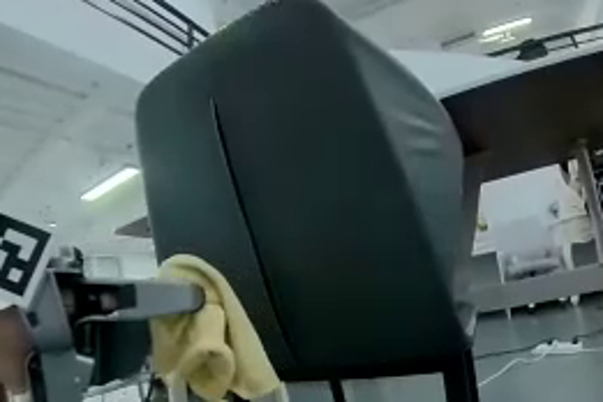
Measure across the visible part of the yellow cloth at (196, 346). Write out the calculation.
Real size ≈ 9.4 cm
Endpoints: (156, 367), (247, 321)
Size in pixels = sqrt((247 - 156)^2 + (367 - 321)^2) = 102 px
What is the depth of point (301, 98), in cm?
33.6
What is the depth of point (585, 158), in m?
0.691
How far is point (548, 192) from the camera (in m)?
3.073
